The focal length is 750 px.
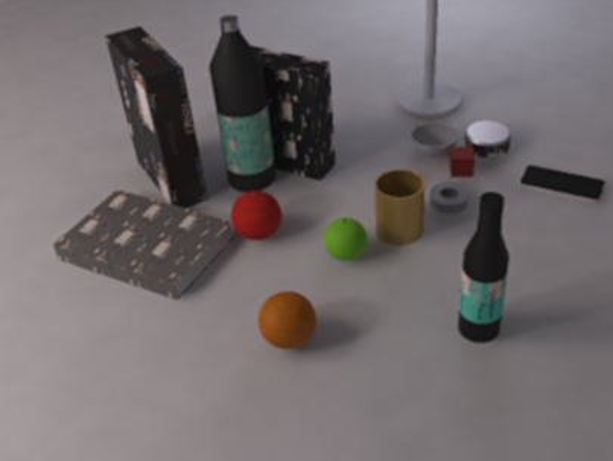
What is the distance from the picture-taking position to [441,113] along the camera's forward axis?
4.927 feet

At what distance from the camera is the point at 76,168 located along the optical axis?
1.461 metres

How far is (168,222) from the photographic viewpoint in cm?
125.0

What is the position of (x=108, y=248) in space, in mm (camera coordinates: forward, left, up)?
(1209, 315, -29)

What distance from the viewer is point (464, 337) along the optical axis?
3.438 feet

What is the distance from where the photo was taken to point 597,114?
4.852 ft

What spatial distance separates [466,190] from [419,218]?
0.459 ft

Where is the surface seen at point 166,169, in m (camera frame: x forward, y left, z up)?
(1.271, 0.235, 0.103)

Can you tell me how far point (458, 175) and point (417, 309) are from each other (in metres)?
0.346

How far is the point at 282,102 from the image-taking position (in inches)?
51.31

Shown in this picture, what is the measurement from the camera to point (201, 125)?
155.2cm

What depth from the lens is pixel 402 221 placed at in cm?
118.2

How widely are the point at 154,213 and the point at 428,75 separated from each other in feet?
2.055

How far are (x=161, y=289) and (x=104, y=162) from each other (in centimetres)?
42.2

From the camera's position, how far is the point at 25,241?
1.296 meters

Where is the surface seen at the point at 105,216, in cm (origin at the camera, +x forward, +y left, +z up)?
(127.6, 33.7, 2.3)

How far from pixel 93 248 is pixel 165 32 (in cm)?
88.7
